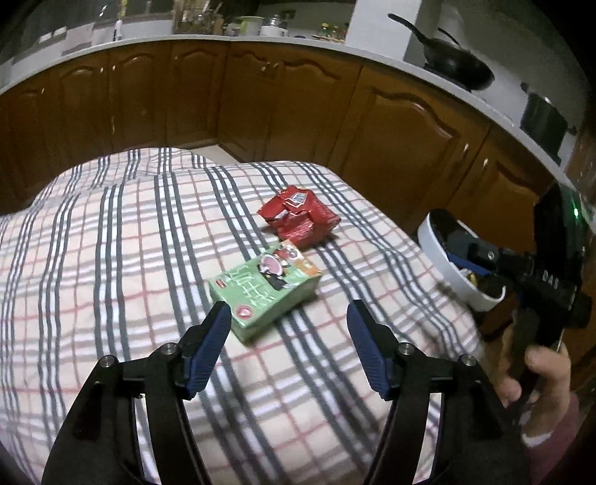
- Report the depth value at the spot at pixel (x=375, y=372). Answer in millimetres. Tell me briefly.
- Looks like 71 mm.
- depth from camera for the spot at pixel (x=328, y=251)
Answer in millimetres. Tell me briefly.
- 261 mm.
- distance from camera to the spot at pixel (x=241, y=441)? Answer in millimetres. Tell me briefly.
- About 114 mm from the camera.
